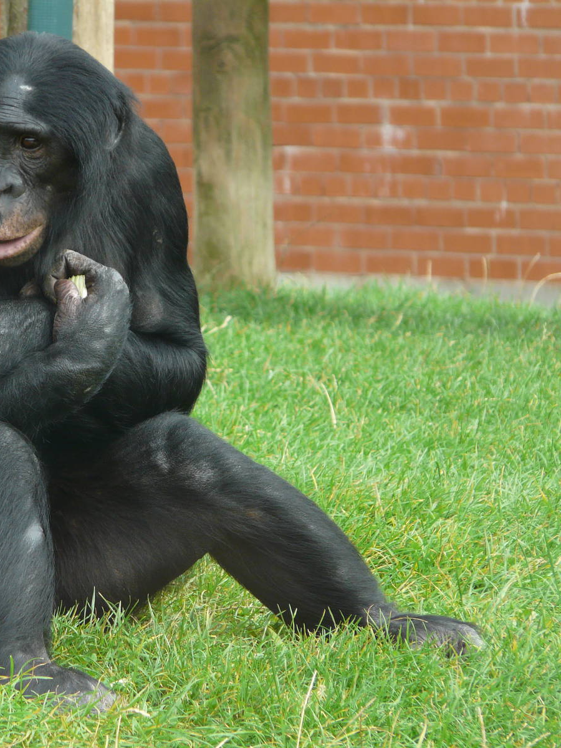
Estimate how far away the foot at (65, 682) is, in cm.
950.0
